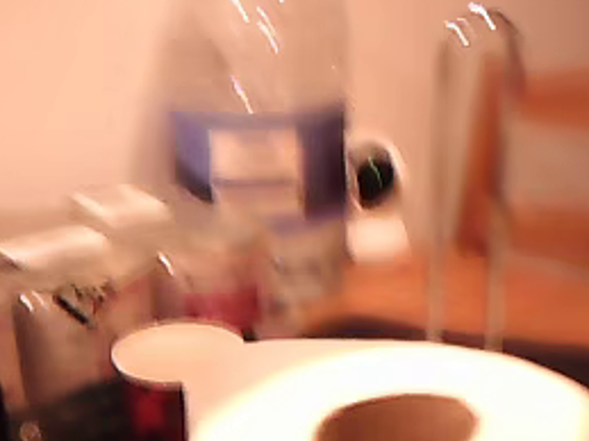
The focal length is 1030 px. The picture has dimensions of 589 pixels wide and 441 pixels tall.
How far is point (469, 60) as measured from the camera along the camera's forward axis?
1.15 metres

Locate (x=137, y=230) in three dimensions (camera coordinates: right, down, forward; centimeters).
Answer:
(-11.1, 0.7, 72.1)

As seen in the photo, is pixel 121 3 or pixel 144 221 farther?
pixel 121 3

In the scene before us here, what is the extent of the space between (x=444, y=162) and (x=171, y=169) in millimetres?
365

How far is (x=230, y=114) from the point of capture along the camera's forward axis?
832 millimetres

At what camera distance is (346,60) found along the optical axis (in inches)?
34.58

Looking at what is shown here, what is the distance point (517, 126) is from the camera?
3.597 feet

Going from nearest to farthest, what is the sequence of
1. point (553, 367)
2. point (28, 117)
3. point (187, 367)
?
point (187, 367) → point (553, 367) → point (28, 117)

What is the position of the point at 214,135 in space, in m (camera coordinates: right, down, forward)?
(-0.065, -0.069, 0.841)

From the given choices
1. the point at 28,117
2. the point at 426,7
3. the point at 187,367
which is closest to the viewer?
the point at 187,367

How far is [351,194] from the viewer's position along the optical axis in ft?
3.00

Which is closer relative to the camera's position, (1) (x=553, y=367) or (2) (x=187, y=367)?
(2) (x=187, y=367)

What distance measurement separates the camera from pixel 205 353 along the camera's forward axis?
0.62m

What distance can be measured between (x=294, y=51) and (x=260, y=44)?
0.03m

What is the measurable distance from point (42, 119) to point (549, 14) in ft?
2.13

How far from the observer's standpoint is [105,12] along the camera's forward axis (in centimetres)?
84.7

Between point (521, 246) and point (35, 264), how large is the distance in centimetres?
58.5

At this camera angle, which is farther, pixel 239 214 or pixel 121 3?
pixel 121 3

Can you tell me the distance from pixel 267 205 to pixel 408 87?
32.5 centimetres

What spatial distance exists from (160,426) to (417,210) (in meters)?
0.52

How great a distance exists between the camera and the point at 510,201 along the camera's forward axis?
1.11m

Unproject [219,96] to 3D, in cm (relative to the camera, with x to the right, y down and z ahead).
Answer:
(-6.1, -10.0, 84.2)

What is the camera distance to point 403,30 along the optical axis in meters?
1.08
